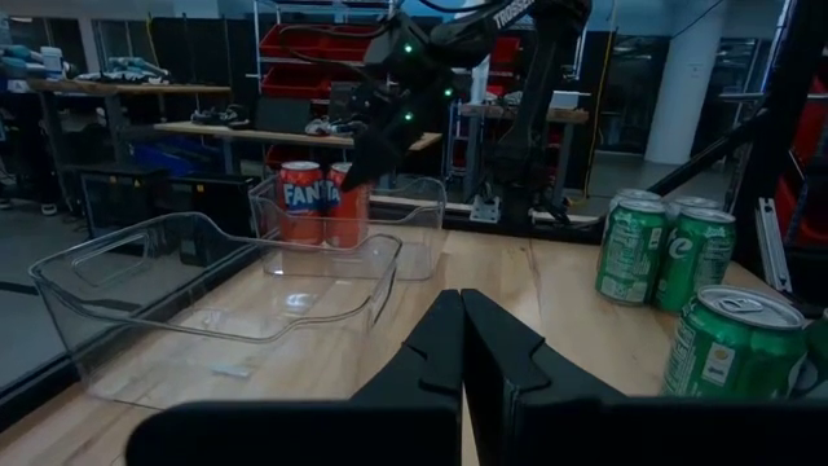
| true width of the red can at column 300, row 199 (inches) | 2.5 |
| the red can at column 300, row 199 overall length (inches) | 4.6 |
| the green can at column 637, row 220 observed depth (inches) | 19.6 |
